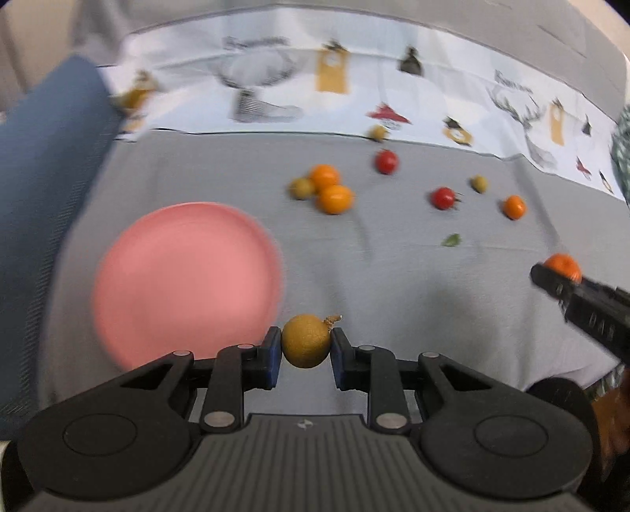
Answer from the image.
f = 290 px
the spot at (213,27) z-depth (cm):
39
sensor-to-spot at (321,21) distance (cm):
41
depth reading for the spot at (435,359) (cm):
9
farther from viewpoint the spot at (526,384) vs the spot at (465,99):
spot at (465,99)
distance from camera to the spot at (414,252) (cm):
34
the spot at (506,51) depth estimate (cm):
43
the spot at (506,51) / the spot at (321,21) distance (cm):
45
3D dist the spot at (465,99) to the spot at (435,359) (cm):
65
